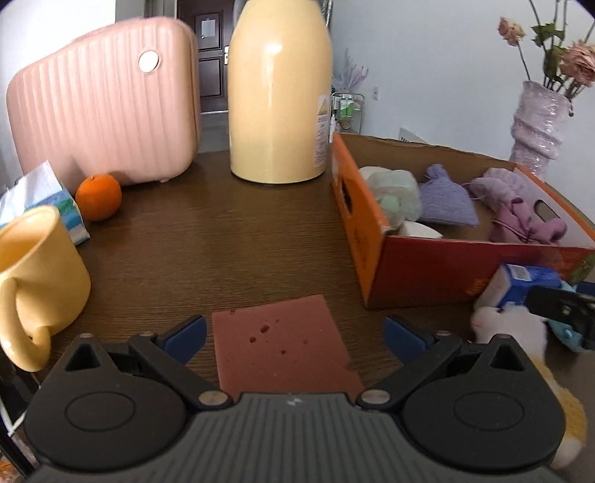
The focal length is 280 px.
How far is the tall cream flask @ (279, 93) from the spot at pixel (379, 180), in inches? No need to be exact.
6

In terms of distance from the camera, does the spot at pixel (363, 399) exceed the dark wood-grain counter @ (208, 237)? Answer yes or no.
No

Next, the distance between the ribbed pink case @ (104, 104) and the orange @ (99, 196). Answer in inches. No need to be exact.
5

How far off is the orange @ (99, 196) from whoever took this picture, in inches? No need to be exact.
10

